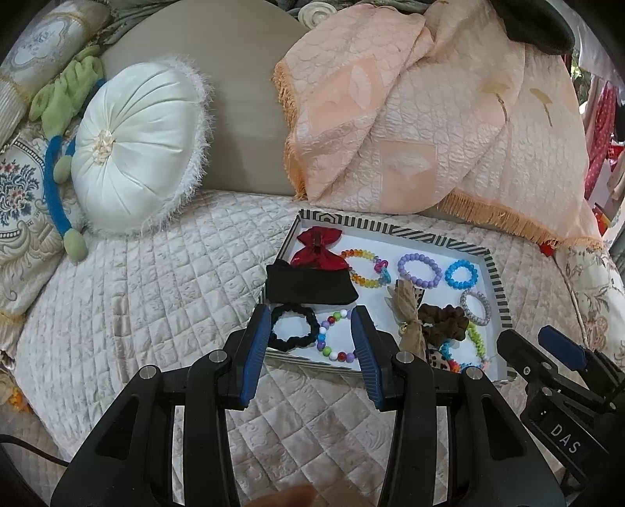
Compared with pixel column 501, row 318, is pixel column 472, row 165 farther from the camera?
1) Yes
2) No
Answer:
1) Yes
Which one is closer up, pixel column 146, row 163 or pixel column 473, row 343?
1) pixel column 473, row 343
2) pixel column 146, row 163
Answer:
1) pixel column 473, row 343
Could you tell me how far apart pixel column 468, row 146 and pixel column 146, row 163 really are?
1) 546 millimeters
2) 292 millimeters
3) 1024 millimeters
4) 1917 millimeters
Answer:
1) 546 millimeters
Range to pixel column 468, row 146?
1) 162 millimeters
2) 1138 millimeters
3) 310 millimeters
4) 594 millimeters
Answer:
3) 310 millimeters
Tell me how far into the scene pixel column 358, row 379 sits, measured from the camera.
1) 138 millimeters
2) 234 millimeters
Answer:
2) 234 millimeters
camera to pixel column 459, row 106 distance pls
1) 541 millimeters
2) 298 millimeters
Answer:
2) 298 millimeters
